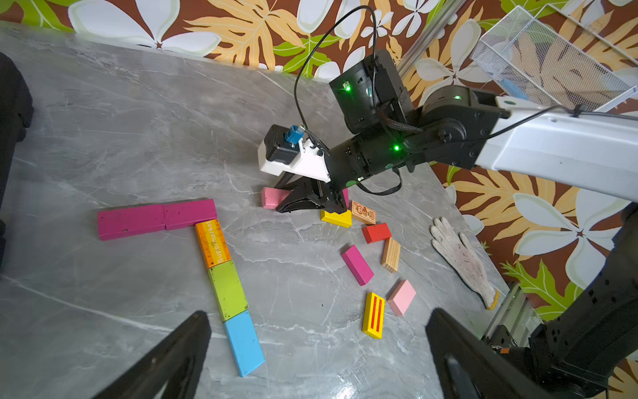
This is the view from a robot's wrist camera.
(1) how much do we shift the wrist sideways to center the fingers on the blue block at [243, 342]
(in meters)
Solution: Left by 0.085 m.
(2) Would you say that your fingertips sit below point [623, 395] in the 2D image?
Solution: No.
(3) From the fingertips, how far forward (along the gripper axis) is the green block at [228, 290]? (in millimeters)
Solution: About 134 mm.
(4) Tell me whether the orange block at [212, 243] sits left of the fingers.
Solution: Yes.
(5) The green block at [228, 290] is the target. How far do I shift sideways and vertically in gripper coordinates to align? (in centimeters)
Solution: Left by 11.0 cm, down by 13.1 cm.
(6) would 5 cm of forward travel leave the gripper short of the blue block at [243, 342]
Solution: Yes.
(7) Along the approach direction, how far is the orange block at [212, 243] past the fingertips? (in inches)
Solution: About 6.8 in.
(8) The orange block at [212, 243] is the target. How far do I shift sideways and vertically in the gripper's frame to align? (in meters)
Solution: Left by 0.136 m, down by 0.093 m.
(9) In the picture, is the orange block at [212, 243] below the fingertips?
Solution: No.
